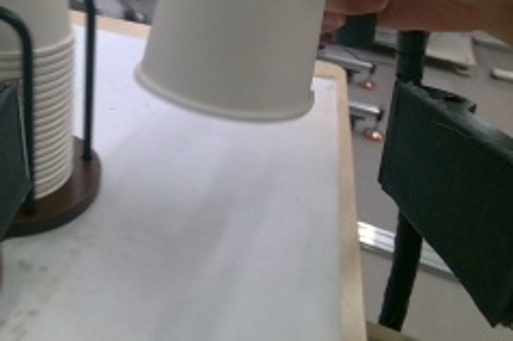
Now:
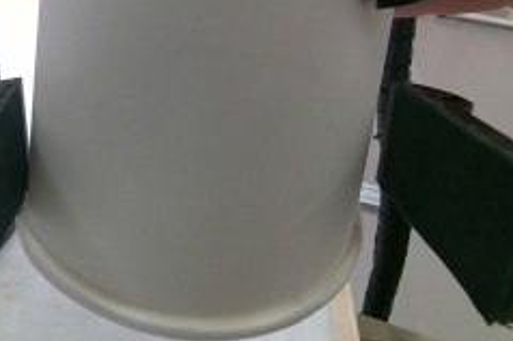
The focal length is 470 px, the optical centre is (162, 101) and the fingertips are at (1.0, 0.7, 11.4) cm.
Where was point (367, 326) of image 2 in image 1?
[379, 330]
